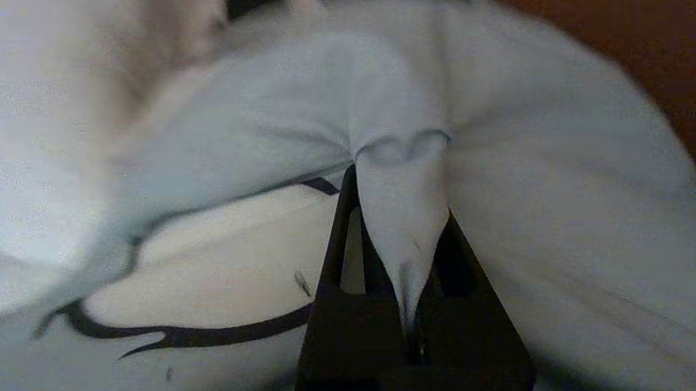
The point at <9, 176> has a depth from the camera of 469 millimeters.
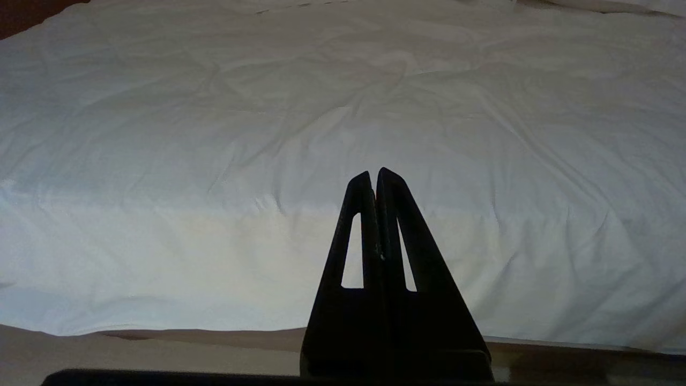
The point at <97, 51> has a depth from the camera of 623 millimeters.
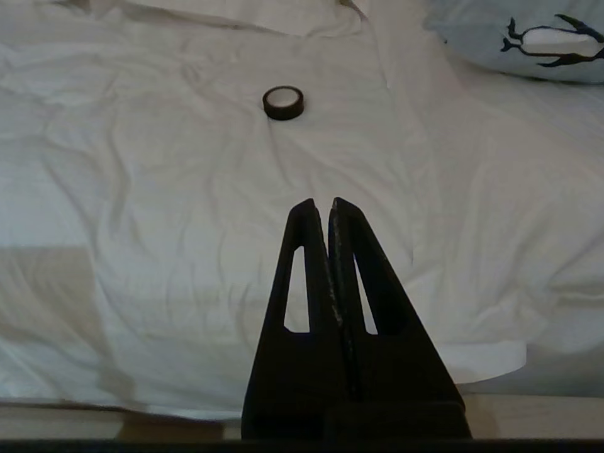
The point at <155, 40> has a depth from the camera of 699 millimeters.
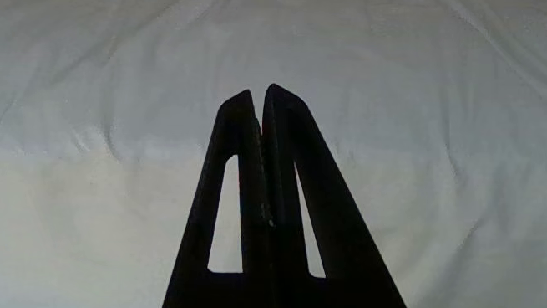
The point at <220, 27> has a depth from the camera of 412 millimeters.
